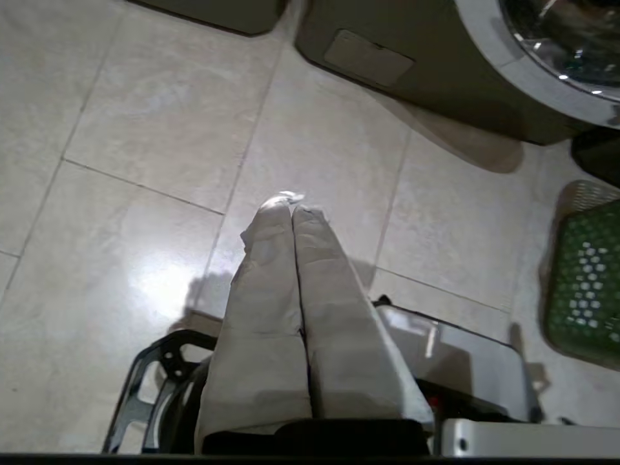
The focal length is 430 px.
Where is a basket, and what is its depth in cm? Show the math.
Pixel: (608, 283)
Opposite edges: (603, 204), (603, 365)
Size in pixels = 365 - 204 = 161 px
Physical size ≈ 32.0 cm
Depth = focal length × physical size / size in pixels = 430 × 32.0 / 161 = 85.5 cm
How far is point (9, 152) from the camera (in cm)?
82.2
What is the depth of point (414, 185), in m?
0.94
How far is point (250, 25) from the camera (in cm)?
87.5
